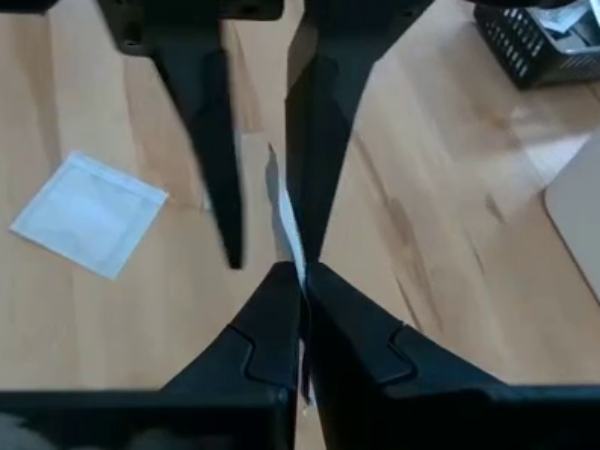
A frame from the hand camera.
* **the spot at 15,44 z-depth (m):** 0.314
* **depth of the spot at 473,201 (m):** 0.325
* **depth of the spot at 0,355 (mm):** 226
